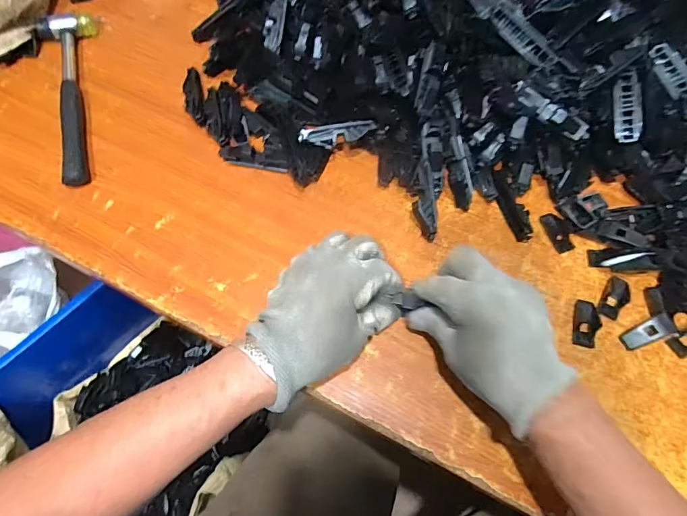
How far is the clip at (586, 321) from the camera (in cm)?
36.5
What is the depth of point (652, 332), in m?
0.349
